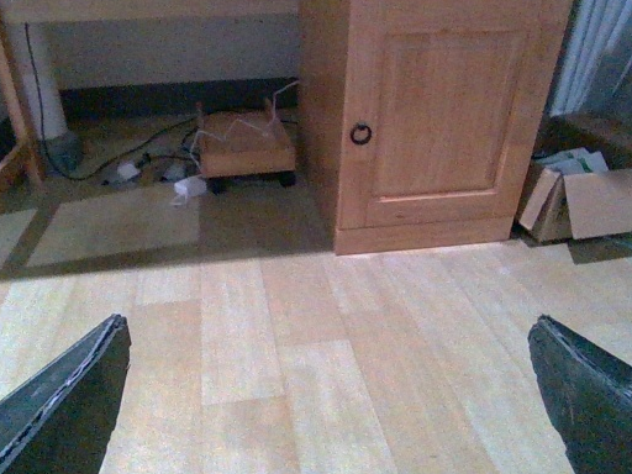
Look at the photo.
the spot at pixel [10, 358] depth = 0.803 m
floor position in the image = [261, 291]
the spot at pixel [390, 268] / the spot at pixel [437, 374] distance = 0.279 m
